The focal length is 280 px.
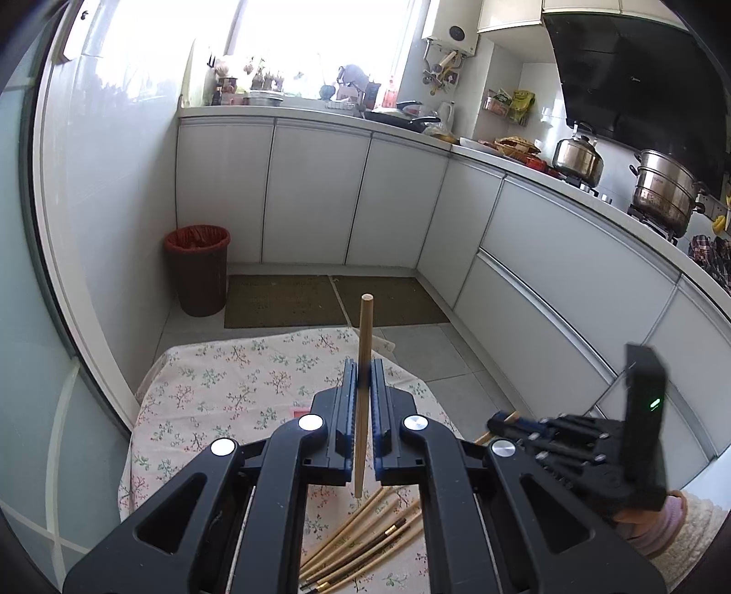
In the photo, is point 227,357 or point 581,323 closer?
point 227,357

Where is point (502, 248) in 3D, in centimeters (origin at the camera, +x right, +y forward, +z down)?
(50.7, 94.2, -18.5)

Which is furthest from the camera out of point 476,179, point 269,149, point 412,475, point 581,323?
point 476,179

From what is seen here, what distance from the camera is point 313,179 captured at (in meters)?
1.085

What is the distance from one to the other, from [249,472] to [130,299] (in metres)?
0.829

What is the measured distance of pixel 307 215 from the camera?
1176mm

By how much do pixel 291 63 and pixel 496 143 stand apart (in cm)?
126.2

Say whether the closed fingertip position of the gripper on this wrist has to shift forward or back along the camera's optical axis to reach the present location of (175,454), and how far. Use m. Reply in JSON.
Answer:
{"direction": "forward", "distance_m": 0.205}

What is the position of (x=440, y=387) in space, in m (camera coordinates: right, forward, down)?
(0.269, 0.957, 0.320)

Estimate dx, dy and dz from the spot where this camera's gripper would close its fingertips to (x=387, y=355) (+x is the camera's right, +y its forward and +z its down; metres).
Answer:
(0.063, 0.657, 0.126)

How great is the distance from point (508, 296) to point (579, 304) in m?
0.298

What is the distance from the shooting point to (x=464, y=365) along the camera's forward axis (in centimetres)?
108.0

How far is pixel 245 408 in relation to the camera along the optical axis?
45.8 centimetres

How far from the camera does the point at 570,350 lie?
0.672m

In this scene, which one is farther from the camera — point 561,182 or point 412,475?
point 561,182

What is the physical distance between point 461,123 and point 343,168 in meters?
0.943

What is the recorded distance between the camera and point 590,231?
0.597m

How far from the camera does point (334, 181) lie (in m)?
1.116

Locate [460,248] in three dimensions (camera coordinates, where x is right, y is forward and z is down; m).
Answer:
(0.415, 1.173, -0.220)

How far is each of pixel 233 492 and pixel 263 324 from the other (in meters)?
1.047

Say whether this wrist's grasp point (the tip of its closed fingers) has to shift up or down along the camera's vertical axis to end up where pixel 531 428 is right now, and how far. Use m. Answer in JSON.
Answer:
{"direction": "down", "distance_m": 0.073}

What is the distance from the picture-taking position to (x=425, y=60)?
1268 mm

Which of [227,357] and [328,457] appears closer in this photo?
[328,457]

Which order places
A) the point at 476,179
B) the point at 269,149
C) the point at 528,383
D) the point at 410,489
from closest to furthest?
the point at 410,489, the point at 528,383, the point at 269,149, the point at 476,179

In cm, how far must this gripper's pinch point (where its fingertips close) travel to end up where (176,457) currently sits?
43.8

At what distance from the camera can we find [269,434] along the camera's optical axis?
1.409ft

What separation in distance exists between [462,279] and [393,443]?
46.51 inches
